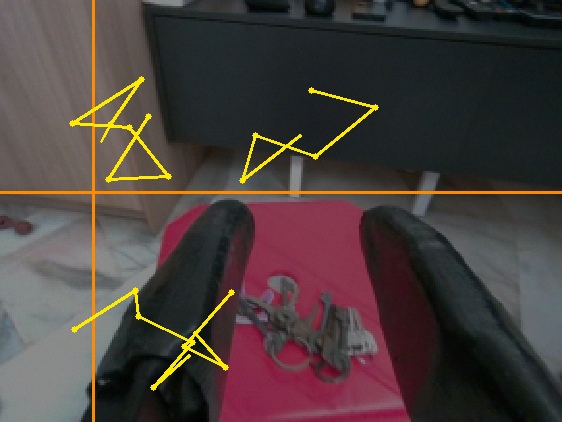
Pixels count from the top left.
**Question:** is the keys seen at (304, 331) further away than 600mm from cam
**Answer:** no

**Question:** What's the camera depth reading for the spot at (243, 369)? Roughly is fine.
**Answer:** 287mm

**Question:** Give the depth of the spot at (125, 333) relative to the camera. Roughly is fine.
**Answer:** 60mm

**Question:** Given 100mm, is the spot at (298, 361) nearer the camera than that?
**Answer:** no

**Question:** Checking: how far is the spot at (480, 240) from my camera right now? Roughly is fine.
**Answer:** 1007mm

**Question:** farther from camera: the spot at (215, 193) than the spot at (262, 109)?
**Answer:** yes

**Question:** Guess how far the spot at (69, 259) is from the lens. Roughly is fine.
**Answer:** 921mm

